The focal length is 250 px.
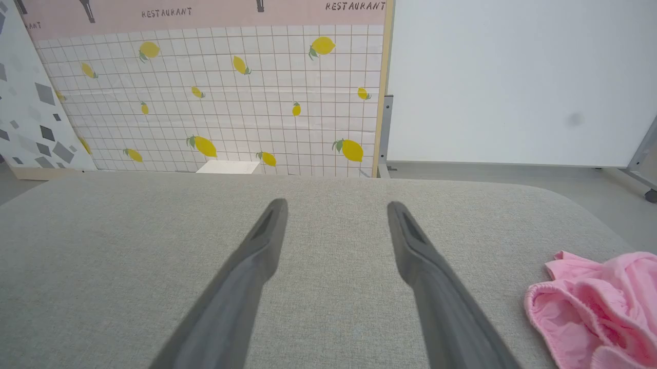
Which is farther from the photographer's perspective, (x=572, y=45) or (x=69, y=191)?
(x=572, y=45)

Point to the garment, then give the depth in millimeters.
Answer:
(600, 307), 203 millimeters

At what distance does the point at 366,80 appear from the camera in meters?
0.764

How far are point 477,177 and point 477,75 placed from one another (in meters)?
0.388

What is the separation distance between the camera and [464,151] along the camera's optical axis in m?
1.014

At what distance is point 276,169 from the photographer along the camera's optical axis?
950 millimetres

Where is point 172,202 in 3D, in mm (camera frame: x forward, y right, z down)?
(380, -235, 30)

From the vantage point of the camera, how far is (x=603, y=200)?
0.876 m

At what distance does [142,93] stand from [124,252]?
79.3 cm

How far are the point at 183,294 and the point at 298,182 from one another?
23.1cm

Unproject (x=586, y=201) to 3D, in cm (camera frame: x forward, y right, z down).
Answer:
(87.3, 93.6, 6.9)

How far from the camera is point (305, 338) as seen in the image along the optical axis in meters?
0.217

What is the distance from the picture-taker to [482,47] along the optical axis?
0.822 meters

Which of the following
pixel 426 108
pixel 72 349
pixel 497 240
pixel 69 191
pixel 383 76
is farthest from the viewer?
pixel 426 108

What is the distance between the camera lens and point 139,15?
0.731 meters

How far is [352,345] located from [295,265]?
0.097 m

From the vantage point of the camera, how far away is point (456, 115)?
0.942 metres

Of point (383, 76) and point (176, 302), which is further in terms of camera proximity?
point (383, 76)
